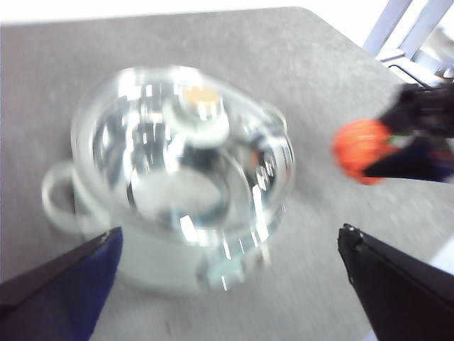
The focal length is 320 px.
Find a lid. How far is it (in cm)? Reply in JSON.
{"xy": [180, 177], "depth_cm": 48.9}
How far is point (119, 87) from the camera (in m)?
0.384
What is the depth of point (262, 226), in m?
0.323
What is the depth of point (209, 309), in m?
0.385
